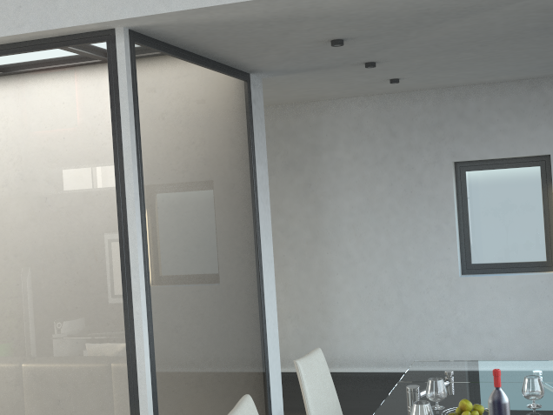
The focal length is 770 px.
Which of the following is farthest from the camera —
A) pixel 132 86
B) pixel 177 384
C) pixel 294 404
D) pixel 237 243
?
pixel 294 404

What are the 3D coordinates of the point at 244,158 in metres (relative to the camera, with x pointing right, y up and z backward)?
(-0.23, 0.35, -5.63)

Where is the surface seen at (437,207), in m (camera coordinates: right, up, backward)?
(1.54, 0.00, -7.29)

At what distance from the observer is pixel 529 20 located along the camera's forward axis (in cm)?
448

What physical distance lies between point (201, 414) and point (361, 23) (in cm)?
251

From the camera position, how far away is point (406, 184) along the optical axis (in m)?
7.39

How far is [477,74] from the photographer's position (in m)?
6.49

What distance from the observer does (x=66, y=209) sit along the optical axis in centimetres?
428

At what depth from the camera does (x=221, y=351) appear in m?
5.05

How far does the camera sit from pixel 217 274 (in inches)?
200

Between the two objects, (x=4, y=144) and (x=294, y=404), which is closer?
(x=4, y=144)

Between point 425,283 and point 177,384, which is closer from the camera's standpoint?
point 177,384

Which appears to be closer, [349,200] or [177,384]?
[177,384]

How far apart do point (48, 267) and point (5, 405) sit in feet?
2.75

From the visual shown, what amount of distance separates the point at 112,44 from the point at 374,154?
12.5 ft

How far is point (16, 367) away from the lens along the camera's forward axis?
4.41 meters

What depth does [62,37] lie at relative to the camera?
4.25 m

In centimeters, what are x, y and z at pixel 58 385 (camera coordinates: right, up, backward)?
(-119, -98, -433)

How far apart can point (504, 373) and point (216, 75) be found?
2688 mm

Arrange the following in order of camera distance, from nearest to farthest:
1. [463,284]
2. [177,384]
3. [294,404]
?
[177,384]
[294,404]
[463,284]

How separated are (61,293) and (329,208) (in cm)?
379

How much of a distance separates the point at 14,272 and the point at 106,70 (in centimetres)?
125

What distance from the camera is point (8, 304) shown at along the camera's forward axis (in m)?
4.42
